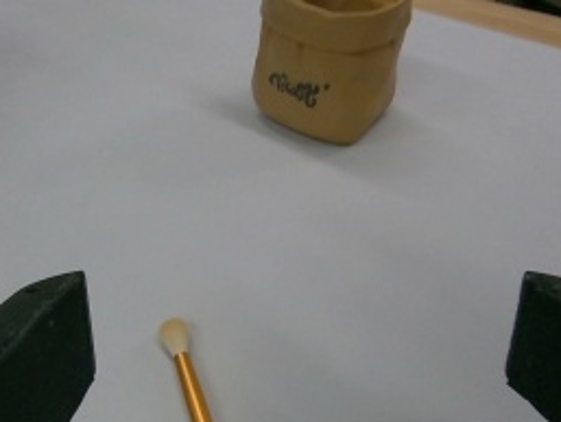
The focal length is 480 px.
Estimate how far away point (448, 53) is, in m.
0.336
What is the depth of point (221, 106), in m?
0.310
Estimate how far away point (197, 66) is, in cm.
34.4
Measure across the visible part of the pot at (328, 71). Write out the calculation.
True size ~ 7.8 cm
Edges: (257, 57), (395, 75)
Size in the image = sqrt((395 - 257)**2 + (75 - 57)**2) = 139 px
